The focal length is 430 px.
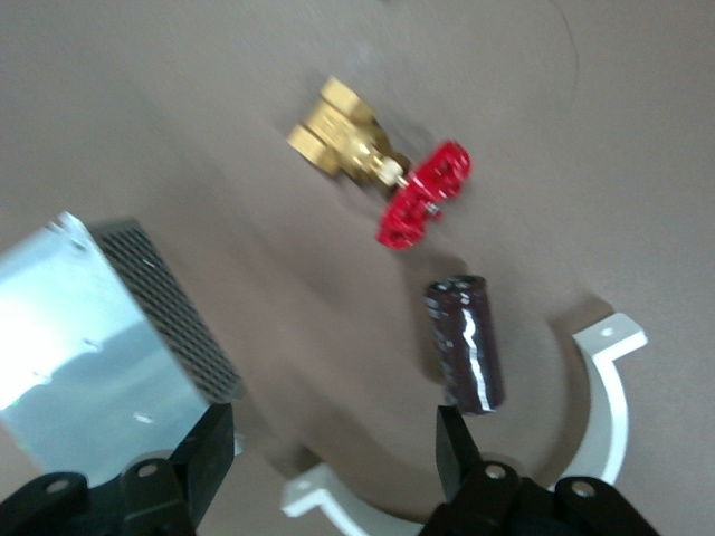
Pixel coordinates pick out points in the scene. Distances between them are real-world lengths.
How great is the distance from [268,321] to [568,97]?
0.591 ft

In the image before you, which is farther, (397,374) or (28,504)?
(397,374)

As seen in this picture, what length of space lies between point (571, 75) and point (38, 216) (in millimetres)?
270

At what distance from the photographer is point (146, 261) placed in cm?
21.4

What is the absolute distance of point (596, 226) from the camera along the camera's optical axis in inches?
8.14

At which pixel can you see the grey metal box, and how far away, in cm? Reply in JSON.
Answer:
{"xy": [94, 341], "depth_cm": 19.5}

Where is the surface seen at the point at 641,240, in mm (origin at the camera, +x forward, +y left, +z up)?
(207, -135, 16)

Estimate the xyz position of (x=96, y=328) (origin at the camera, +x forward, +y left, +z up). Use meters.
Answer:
(0.194, 0.119, -0.025)

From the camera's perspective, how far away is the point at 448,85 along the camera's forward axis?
0.20 metres

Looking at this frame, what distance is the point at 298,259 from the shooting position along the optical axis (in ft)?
0.72

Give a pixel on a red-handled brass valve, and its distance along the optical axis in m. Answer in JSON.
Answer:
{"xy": [384, 179], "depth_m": 0.181}

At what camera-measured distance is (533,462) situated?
238mm

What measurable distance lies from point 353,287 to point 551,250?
3.91 inches

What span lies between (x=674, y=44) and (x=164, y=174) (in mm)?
240

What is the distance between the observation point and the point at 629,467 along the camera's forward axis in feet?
0.77

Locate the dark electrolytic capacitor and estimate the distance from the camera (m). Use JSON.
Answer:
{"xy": [465, 341], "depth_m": 0.198}

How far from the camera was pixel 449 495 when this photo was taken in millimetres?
130

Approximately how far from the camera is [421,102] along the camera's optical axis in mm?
199

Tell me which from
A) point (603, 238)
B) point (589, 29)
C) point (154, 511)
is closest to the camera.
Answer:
point (154, 511)

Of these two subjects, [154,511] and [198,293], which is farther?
[198,293]
